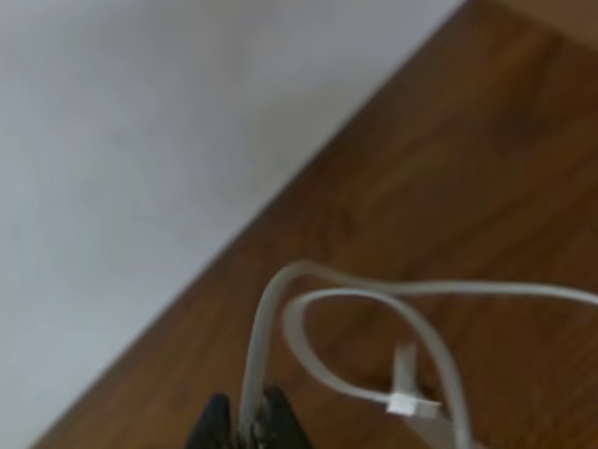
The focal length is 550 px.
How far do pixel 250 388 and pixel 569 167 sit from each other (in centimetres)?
23.7

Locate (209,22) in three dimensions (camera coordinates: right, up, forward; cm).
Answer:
(-4.5, 10.0, 27.5)

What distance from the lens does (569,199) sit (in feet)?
1.125

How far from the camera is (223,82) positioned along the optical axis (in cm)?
30.5

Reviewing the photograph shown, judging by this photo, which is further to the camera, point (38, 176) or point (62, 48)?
point (38, 176)

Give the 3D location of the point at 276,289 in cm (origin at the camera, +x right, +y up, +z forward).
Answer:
(-1.7, -4.4, 37.4)

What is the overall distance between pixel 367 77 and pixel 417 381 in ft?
0.680

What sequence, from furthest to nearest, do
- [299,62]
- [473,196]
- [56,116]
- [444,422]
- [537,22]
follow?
[537,22] → [473,196] → [299,62] → [444,422] → [56,116]

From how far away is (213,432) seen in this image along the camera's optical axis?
0.078 metres

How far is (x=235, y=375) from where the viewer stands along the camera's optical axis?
35.8cm

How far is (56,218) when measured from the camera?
277mm

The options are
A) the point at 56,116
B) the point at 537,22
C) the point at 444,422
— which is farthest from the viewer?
the point at 537,22

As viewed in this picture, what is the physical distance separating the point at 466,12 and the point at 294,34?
157 mm

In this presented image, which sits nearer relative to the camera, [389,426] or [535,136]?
[389,426]

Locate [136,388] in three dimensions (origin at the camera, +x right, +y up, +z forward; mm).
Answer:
(-115, -116, 374)

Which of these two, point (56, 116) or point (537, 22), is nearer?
point (56, 116)

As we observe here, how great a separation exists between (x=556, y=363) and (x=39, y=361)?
0.304 meters

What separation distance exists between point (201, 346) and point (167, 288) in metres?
0.047

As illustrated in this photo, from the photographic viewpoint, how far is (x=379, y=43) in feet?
1.259

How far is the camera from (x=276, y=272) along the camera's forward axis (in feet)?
1.242

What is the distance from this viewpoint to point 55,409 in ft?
1.227

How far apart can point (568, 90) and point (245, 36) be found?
209 millimetres

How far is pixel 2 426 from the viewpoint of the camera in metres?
0.344
